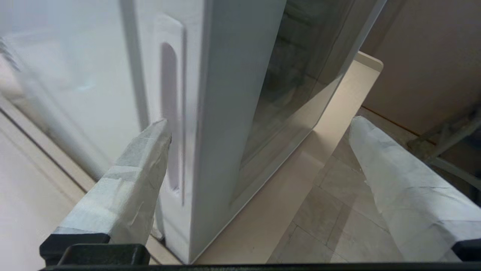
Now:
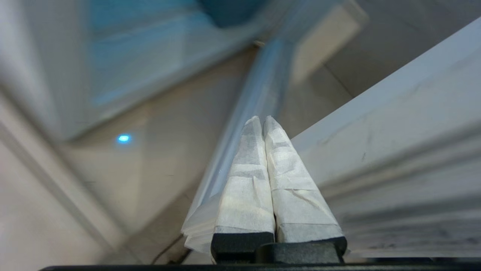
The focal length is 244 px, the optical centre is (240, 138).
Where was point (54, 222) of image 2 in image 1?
out of view
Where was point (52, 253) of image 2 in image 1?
out of view
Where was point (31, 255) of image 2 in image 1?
out of view
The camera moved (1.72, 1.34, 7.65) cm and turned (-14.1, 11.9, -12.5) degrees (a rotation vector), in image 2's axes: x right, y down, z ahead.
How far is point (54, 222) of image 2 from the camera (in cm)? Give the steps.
Match in image 1: out of view, so can't triangulate
Depth by eye ≈ 22.9 cm
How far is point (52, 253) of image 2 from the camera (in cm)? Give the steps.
Match in image 1: out of view, so can't triangulate
Depth by eye ≈ 21.9 cm
